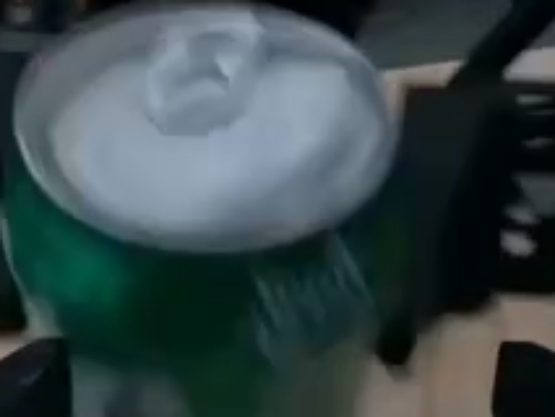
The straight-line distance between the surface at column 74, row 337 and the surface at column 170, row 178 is 28 mm.
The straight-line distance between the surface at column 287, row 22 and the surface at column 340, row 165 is 30 mm.
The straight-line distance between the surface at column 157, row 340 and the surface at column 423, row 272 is 67 mm.
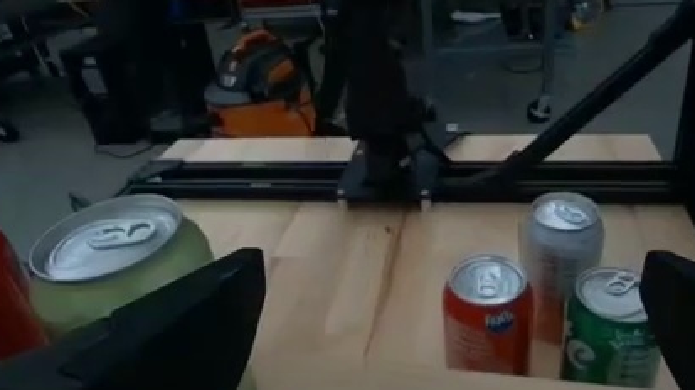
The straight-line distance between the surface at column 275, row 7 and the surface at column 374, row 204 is 3145 mm.
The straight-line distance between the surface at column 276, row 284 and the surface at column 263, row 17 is 3233 mm.
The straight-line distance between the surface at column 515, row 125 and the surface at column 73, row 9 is 2982 mm.
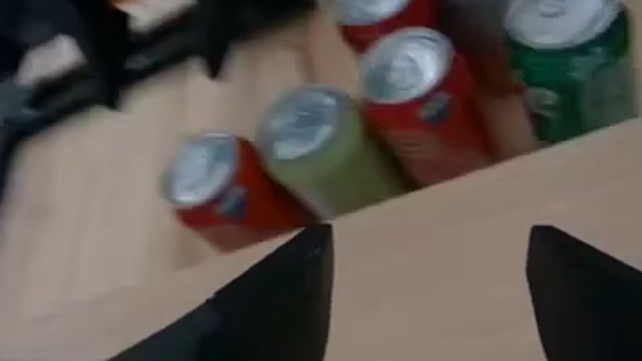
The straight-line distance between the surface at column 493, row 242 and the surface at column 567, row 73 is 120 mm.
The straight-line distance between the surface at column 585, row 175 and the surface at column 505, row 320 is 61 mm.
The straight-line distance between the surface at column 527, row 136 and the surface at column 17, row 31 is 2849 mm.
